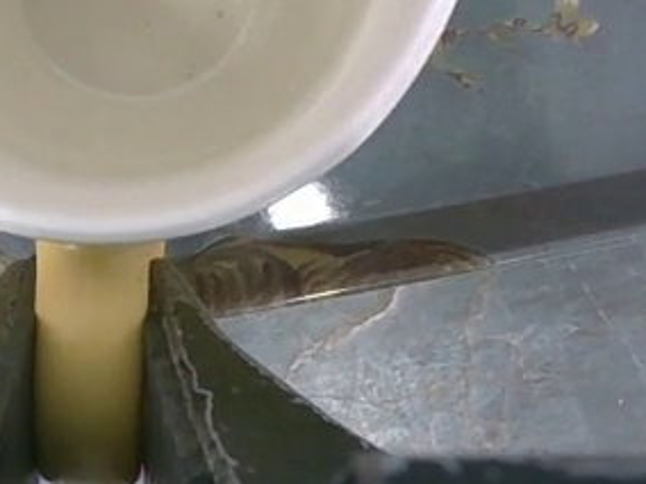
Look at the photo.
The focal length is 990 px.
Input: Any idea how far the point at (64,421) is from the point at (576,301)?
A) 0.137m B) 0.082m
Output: A)
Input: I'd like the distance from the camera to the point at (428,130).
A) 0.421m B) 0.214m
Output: B)
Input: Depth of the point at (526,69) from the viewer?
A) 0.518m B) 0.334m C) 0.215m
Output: C)
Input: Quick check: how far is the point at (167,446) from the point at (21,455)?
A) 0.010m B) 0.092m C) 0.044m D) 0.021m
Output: D)
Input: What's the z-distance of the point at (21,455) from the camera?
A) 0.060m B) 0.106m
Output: B)
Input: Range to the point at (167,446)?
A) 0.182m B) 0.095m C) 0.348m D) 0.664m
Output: B)
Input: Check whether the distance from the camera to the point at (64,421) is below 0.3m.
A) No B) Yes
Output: B)
